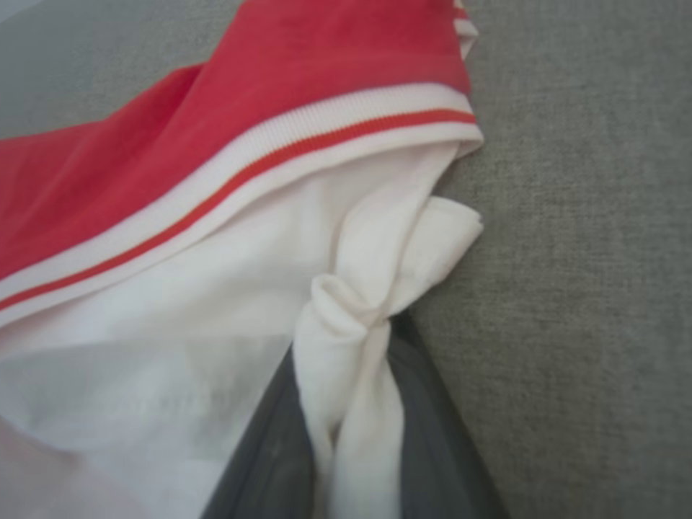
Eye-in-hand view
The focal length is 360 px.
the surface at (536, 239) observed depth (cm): 7.3
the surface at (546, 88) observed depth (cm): 8.2
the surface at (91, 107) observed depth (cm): 14.7
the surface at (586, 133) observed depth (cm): 7.5
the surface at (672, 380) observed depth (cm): 5.8
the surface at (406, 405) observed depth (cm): 6.4
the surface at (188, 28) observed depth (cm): 14.6
